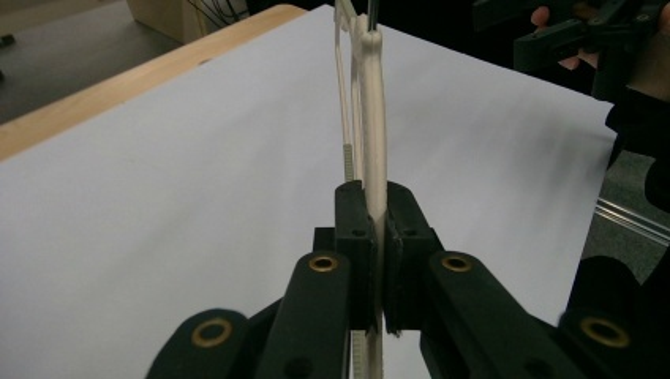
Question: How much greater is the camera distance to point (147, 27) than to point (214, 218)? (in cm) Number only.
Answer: 146.9

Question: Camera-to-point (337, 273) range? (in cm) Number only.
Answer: 7.0

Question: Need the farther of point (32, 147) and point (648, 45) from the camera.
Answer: point (32, 147)

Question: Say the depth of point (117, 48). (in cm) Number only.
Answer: 162.9

